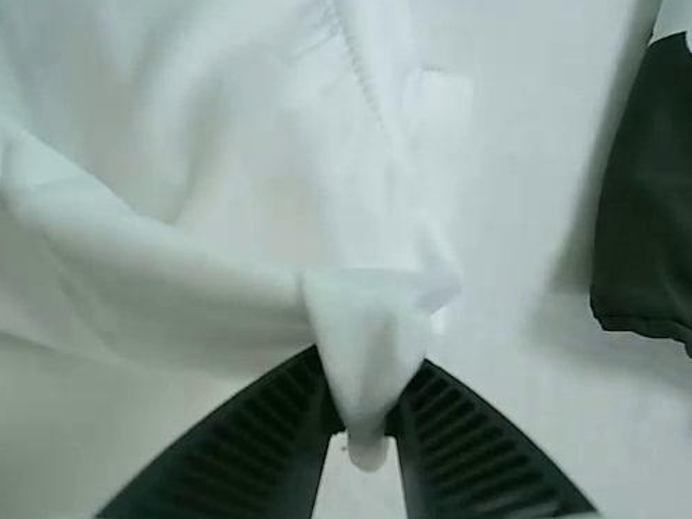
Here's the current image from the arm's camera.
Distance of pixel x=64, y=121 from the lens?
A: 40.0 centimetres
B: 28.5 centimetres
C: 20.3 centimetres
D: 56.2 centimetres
C
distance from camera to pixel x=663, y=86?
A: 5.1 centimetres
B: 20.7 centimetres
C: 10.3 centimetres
B
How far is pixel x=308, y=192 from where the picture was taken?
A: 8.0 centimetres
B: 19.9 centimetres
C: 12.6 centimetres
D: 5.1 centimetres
B
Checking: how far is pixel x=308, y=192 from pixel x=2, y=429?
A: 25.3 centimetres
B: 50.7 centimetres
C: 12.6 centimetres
C
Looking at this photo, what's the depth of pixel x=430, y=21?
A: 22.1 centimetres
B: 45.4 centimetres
A
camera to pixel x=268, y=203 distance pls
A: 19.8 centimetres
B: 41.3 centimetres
A
